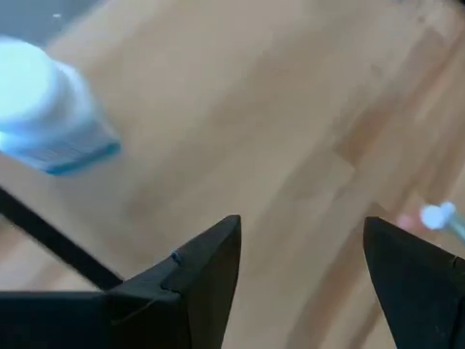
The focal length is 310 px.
Q: In this photo, is the gripper on the right or the left side of the white bottle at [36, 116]?
A: right
Q: How should the gripper move laterally to back off from the white cap at [14, 82]: to the right or to the left?
A: right
Q: Is advancing the gripper 20 mm too little to take its fingertips up to the white bottle? Yes or no?
A: yes
Q: Should the gripper go up or down in the frame to retreat from the white cap at [14, 82]?
A: down
